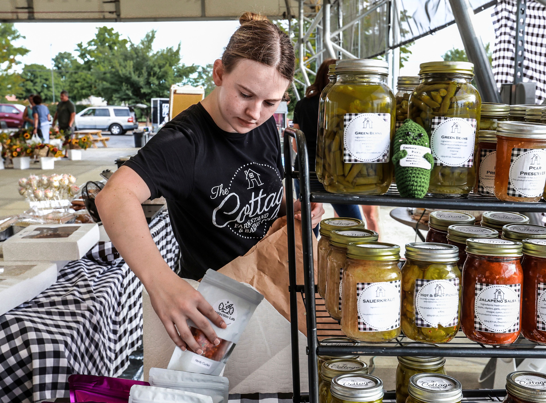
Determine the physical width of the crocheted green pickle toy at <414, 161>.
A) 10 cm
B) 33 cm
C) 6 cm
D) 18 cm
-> C)
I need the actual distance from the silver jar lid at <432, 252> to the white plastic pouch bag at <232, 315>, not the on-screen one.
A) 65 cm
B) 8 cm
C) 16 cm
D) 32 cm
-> D)
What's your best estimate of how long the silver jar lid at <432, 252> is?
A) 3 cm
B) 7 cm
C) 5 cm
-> B)
